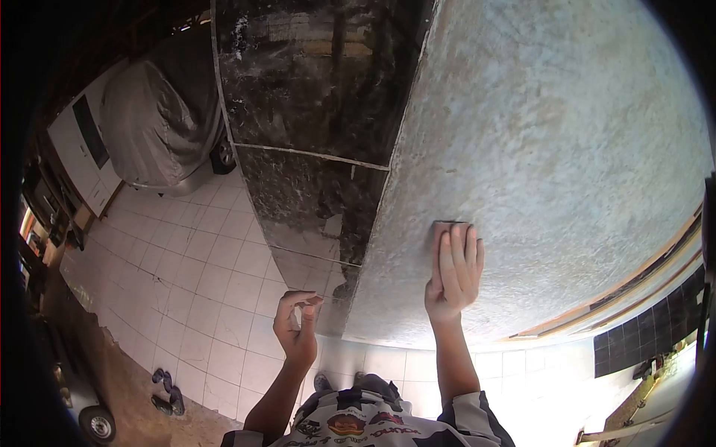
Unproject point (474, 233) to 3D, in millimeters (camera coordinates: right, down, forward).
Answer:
(146, 6, 299)

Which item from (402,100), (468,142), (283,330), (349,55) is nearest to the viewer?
(349,55)

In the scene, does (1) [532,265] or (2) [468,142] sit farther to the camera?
(1) [532,265]

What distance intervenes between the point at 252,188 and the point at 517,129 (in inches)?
13.64

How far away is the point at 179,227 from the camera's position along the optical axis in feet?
5.986

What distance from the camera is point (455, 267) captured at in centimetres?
30.0

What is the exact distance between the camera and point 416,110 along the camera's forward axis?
185mm

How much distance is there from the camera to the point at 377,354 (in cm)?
148.0

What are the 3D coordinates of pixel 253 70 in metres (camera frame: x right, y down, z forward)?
(-0.112, -0.151, 0.158)

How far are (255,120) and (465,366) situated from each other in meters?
0.511

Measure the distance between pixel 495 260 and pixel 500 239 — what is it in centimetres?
7.5

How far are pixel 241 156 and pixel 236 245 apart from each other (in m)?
1.927

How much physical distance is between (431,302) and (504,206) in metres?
0.181

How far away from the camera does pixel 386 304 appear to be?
2.074 ft

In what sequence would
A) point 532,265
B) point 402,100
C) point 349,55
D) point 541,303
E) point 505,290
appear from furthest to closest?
point 541,303 → point 505,290 → point 532,265 → point 402,100 → point 349,55

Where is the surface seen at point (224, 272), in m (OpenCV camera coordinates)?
(-1.282, 0.382, 1.692)

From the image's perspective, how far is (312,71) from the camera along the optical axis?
163 mm

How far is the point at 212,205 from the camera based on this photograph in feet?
6.772

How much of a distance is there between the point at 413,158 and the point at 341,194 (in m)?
0.108

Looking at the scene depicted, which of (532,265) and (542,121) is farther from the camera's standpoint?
(532,265)

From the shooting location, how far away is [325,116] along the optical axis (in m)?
0.202

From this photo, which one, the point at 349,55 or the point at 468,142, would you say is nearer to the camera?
the point at 349,55

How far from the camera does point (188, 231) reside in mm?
1845
